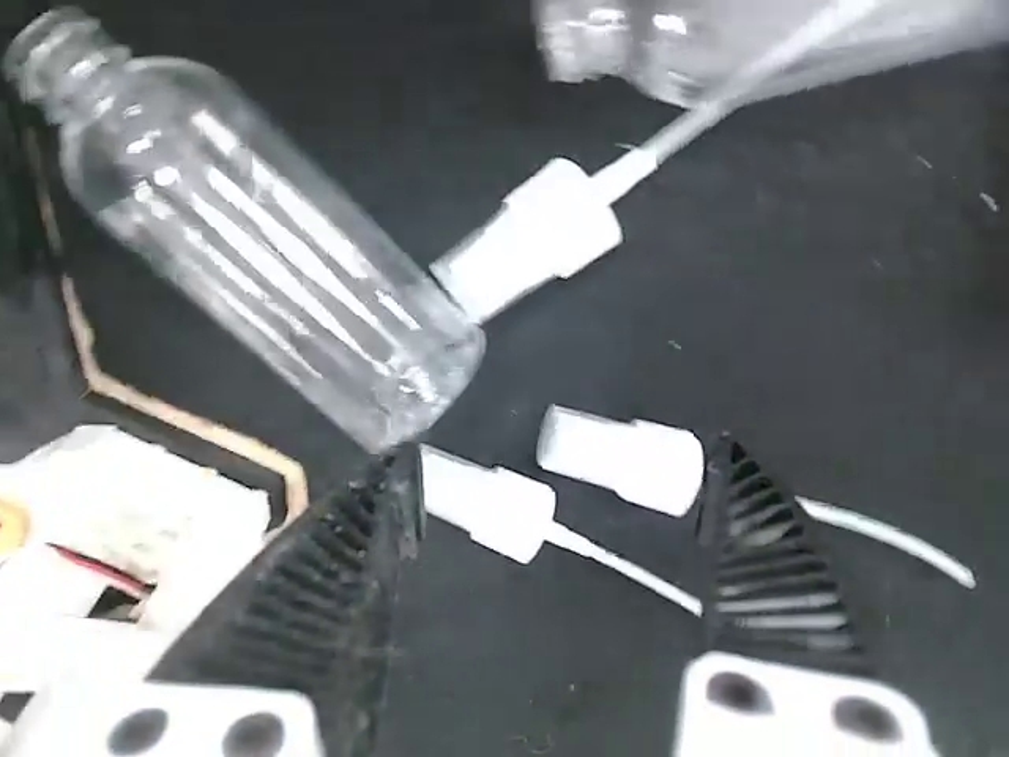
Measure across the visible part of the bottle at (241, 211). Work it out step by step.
Real size ≈ 4.6 cm
Endpoints: (174, 281), (298, 153)
Size in pixels = √((298 - 174)² + (281 - 153)²) = 178 px
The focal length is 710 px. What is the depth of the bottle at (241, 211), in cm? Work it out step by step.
Depth = focal length · real size / size in pixels = 710 · 4.6 / 178 = 18.3 cm
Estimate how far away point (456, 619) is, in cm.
23.6
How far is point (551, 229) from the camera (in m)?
0.181
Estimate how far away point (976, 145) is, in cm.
19.1
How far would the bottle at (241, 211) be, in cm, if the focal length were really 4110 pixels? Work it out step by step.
Depth = focal length · real size / size in pixels = 4110 · 4.6 / 178 = 106.2 cm
